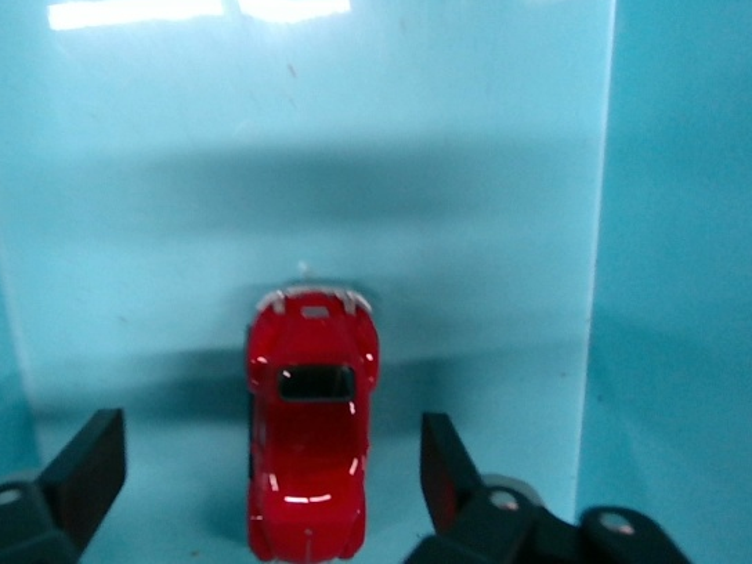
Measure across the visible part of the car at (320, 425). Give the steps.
Physical size ≈ 3.8 cm
Endpoints: (249, 425), (368, 425)
Apparent size = 368 − 249 = 119 px
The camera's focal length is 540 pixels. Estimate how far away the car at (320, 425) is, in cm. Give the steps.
Depth = focal length × physical size ÷ apparent size = 540 × 3.8 ÷ 119 = 17.2 cm
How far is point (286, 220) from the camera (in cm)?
19.1
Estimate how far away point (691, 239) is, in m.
0.155
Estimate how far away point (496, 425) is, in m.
0.216
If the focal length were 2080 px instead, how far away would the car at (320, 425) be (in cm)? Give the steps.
Depth = focal length × physical size ÷ apparent size = 2080 × 3.8 ÷ 119 = 66.4 cm
